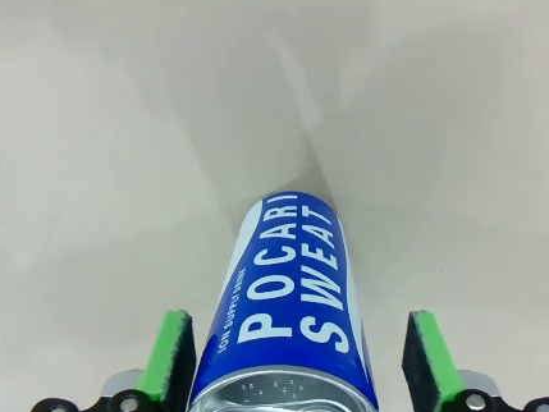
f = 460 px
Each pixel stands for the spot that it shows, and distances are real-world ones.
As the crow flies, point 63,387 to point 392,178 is 257 mm.
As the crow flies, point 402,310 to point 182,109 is 159 mm.
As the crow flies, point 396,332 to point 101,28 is 227 mm.
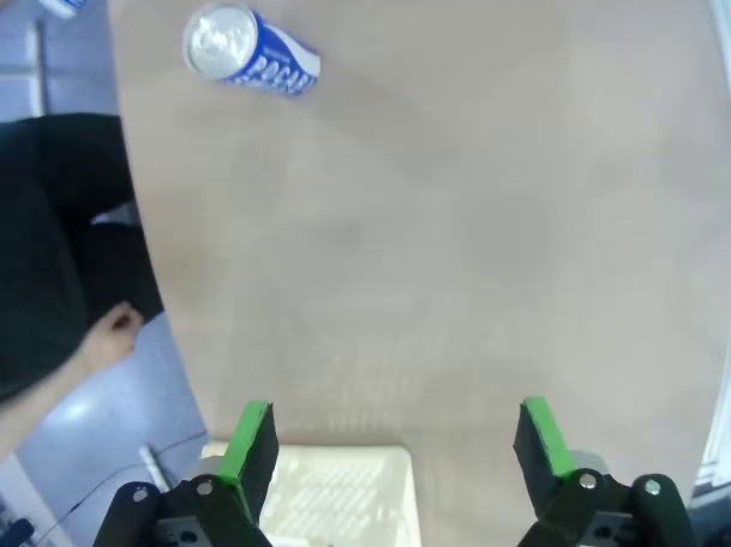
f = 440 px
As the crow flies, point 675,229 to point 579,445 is 239 mm.
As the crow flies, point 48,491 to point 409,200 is 3202 mm.
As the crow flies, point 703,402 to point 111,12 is 777 mm.
